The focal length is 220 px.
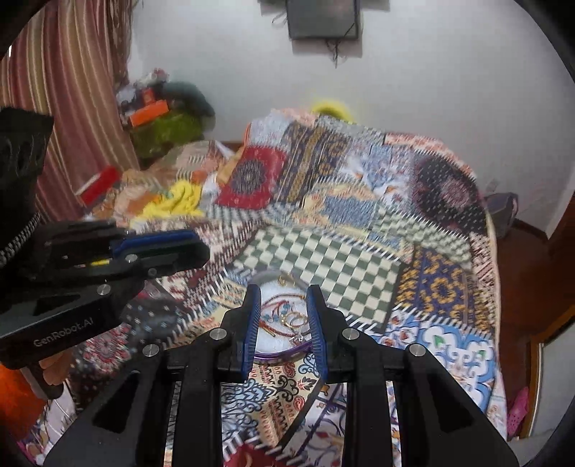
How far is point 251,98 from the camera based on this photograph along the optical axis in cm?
131.5

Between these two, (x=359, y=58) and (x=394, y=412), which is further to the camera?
(x=359, y=58)

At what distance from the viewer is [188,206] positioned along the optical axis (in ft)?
1.957

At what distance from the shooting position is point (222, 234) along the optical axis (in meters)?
0.335

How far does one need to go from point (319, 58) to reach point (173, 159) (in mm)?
1014

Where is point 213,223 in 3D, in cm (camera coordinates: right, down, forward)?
(-11.2, -2.4, 35.8)

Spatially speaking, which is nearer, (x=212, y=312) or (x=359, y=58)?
(x=212, y=312)

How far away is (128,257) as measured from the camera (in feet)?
0.306

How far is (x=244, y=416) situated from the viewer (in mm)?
151

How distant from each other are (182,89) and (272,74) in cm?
64.4

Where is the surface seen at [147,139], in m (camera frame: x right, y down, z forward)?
(-0.983, -0.725, 1.321)

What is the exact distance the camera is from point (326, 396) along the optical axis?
170 millimetres

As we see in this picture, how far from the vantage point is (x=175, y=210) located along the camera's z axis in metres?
0.570

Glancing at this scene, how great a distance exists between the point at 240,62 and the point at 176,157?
79.7 cm

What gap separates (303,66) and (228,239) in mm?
1261

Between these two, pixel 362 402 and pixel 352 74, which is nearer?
pixel 362 402

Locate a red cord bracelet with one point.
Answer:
(271, 328)

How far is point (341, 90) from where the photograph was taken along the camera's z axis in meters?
1.070
